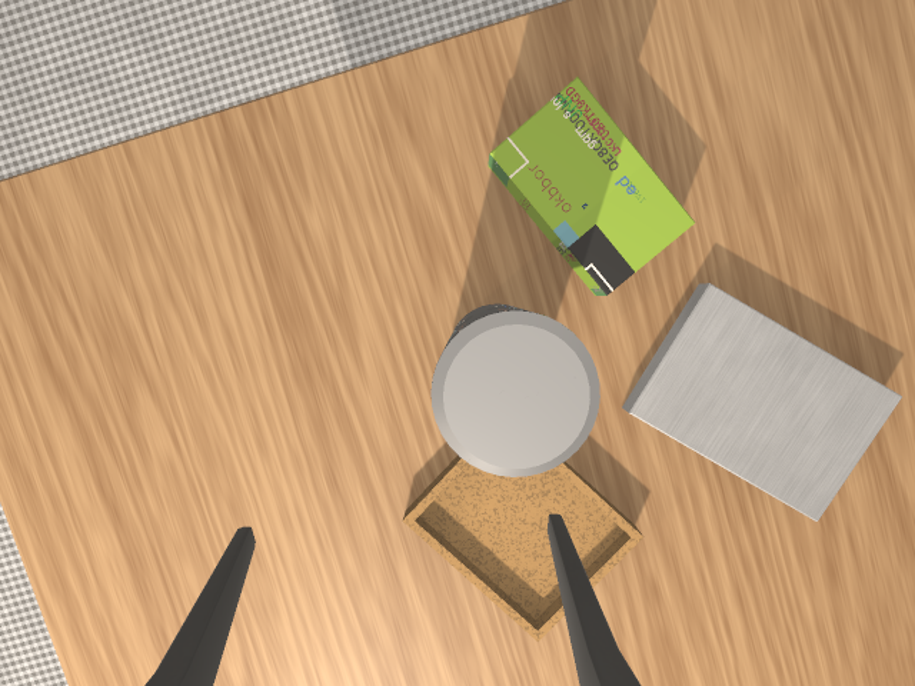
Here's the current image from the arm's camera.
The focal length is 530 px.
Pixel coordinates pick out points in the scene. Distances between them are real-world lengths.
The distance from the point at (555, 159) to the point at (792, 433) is 19.1 cm.
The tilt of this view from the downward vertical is 5°.
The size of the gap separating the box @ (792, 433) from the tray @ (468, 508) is 4.4 cm.
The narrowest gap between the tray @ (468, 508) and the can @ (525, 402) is 0.5 cm.
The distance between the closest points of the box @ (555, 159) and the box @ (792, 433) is 3.1 cm.
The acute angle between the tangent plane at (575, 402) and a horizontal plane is 0°.
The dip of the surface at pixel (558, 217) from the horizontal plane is 1°.
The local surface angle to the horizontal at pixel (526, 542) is 0°.
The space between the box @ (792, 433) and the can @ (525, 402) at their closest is 5.0 cm.
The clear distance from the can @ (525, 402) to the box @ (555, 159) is 3.5 cm.
